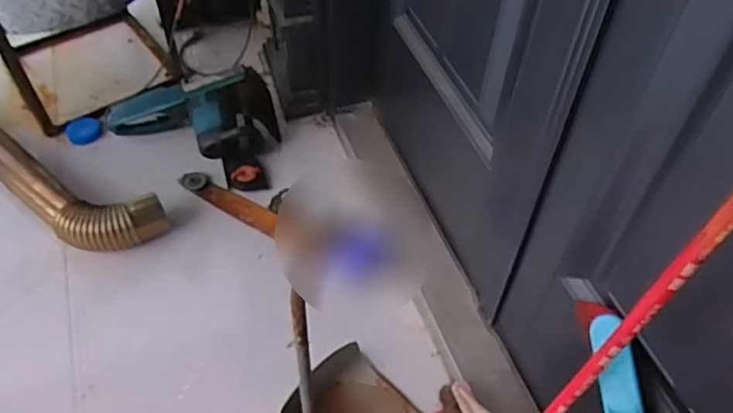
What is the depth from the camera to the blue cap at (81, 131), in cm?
174.6
